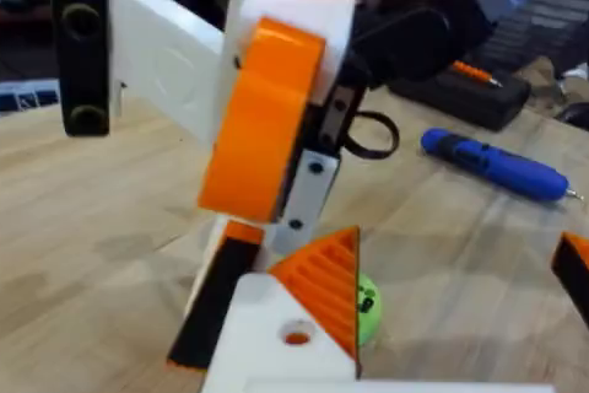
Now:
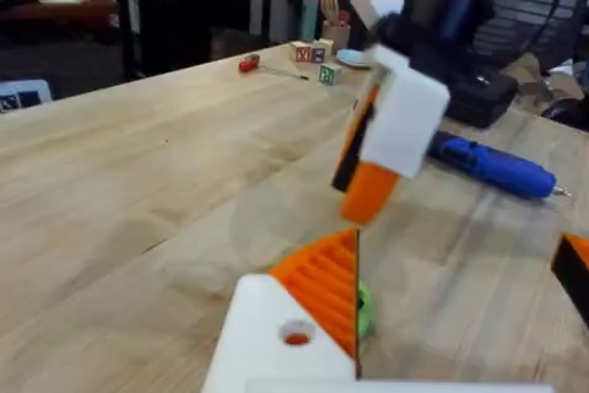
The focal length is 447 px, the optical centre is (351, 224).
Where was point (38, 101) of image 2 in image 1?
[55, 101]
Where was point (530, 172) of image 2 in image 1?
[542, 174]
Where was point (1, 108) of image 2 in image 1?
[20, 107]
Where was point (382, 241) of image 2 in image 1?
[392, 241]
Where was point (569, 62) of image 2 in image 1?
[584, 65]
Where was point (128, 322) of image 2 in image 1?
[140, 317]
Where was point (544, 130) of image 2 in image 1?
[557, 133]
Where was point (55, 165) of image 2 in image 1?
[72, 162]
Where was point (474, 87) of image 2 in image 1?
[486, 90]
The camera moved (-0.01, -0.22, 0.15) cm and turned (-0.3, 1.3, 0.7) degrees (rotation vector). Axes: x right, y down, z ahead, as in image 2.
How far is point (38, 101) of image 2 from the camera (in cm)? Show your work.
Match in image 1: (55, 101)
Lens distortion: small
Without the rotation = (55, 101) rotated by (0.3, -1.3, -0.7) degrees = (38, 100)
Parallax in y = 100 − 101 = -1 px, too small to triangulate
Depth ≈ 129.7 cm
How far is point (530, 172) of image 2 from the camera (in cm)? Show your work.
Match in image 1: (542, 174)
Lens distortion: small
Without the rotation = (542, 174) rotated by (0.3, -1.3, -0.7) degrees = (530, 170)
Parallax in y = 170 − 172 = -2 px, too small to triangulate
Depth ≈ 57.9 cm
